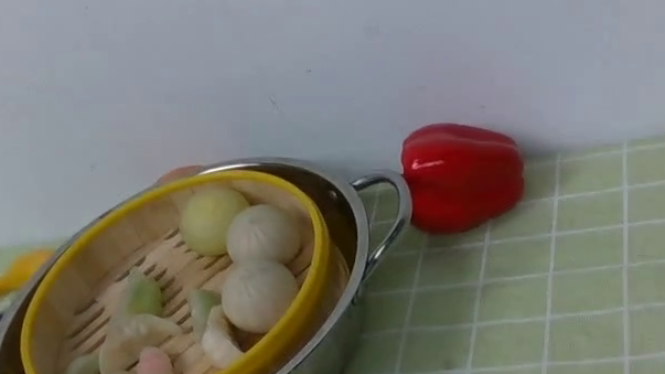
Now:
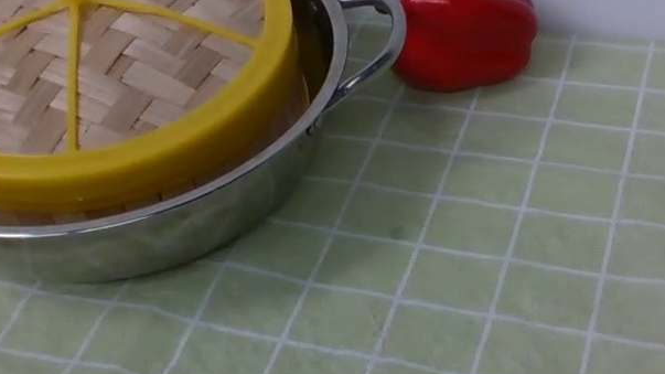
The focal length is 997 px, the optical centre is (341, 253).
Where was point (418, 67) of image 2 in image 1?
[432, 219]
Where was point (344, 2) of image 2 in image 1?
[357, 185]
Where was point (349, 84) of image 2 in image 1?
[376, 254]
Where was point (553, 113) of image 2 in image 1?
[554, 227]
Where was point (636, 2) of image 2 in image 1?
[600, 116]
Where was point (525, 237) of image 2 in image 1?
[555, 341]
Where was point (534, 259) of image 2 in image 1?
[566, 359]
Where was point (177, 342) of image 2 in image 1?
out of view
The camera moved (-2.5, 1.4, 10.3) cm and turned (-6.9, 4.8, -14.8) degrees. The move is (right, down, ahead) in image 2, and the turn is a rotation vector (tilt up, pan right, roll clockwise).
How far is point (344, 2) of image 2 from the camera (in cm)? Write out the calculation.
In image 1: (357, 185)
Lens distortion: small
Corrected for the turn = (357, 185) rotated by (6.9, -4.8, 14.8) degrees = (307, 60)
Shift in y = 60 - 2 = 58 px
Pixels from centre = 60 - 253 = -193 px
Depth = (focal length · move down - pixels from centre · move ahead) / shift = (997 · 1.4 - (-193) · 10.3) / 58 = (1395.8 - (-1987.9)) / 58 = 3383.7 / 58 = 58.3 cm
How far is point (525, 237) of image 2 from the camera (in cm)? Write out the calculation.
In image 1: (555, 341)
Lens distortion: small
Corrected for the turn = (555, 341) rotated by (6.9, -4.8, 14.8) degrees = (455, 262)
Shift in x = 455 - 525 = -70 px
Pixels from centre = 455 - 341 = 114 px
Depth = (focal length · move right - pixels from centre · move ahead) / shift = (997 · (-2.5) - 114 · 10.3) / (-70) = (-2492.5 - 1174.2) / (-70) = -3666.7 / (-70) = 52.4 cm
